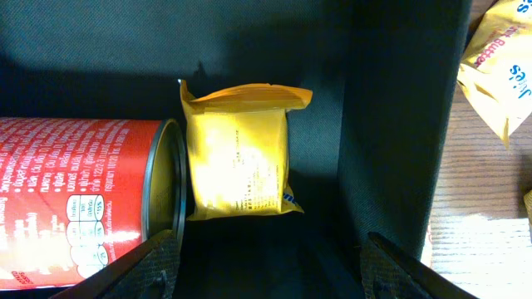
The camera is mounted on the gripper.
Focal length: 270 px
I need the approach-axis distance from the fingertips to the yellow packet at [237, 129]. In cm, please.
The along-axis distance from the fingertips to the yellow packet at [237, 129] works out to 4.1 centimetres.

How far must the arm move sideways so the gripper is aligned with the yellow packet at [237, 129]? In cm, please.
Laterally, the yellow packet at [237, 129] lies away from the gripper tips by 1.3 centimetres to the left.

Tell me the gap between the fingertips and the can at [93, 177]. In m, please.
Straight-line range from the fingertips to the can at [93, 177]: 0.061 metres.

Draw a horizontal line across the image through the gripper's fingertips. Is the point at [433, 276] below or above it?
In the image, the point at [433, 276] is below the gripper's fingertips.

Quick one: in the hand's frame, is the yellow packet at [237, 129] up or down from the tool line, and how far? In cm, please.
The up/down move of the end effector in its own frame that lines it up with the yellow packet at [237, 129] is 2.8 centimetres up.

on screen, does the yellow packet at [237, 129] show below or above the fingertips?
In the shot, the yellow packet at [237, 129] is above the fingertips.

